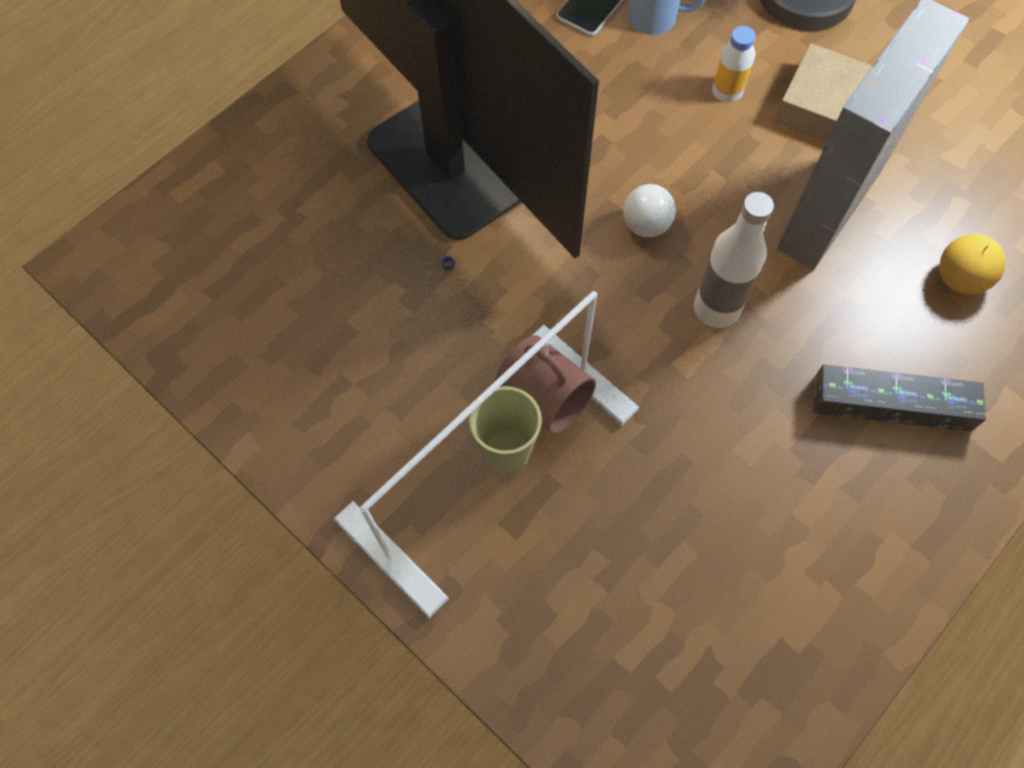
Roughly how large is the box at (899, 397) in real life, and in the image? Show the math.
True span ≈ 19.5 cm
Edges: (814, 388), (984, 407)
Apparent span = sqrt((984 - 814)^2 + (407 - 388)^2) = 171 px
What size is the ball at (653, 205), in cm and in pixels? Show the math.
True span ≈ 6.5 cm
Edges: (631, 228), (667, 192)
Apparent span = sqrt((667 - 631)^2 + (228 - 192)^2) = 51 px
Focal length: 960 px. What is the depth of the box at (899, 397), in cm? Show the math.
Depth = focal length * true span / apparent span = 960 * 19.5 / 171 = 109.5 cm
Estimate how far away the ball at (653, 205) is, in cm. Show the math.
Depth = focal length * true span / apparent span = 960 * 6.5 / 51 = 122.4 cm
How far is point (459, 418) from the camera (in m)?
0.937
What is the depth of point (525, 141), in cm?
108.2
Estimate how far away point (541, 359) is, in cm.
101.8
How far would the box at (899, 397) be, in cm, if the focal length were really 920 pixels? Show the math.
Depth = focal length * true span / apparent span = 920 * 19.5 / 171 = 104.9 cm
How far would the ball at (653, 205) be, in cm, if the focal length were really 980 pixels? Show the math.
Depth = focal length * true span / apparent span = 980 * 6.5 / 51 = 124.9 cm
